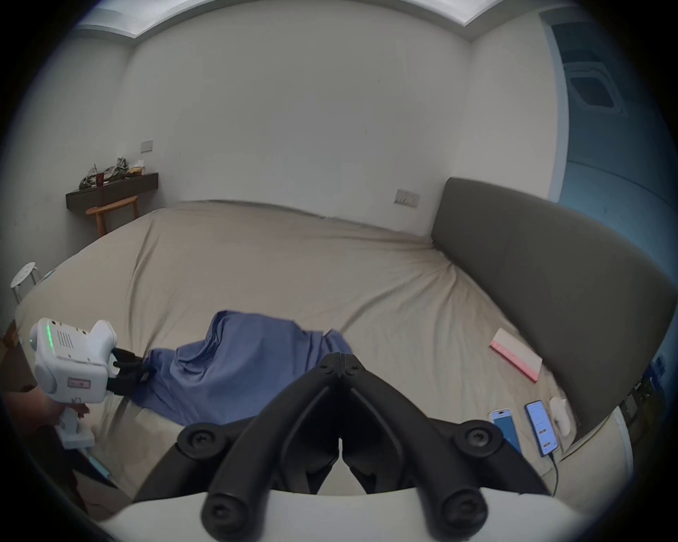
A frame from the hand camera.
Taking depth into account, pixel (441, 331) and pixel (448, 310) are 5.2 in apart.
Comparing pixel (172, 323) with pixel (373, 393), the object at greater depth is pixel (172, 323).
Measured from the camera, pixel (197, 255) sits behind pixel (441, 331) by 3.8 in.
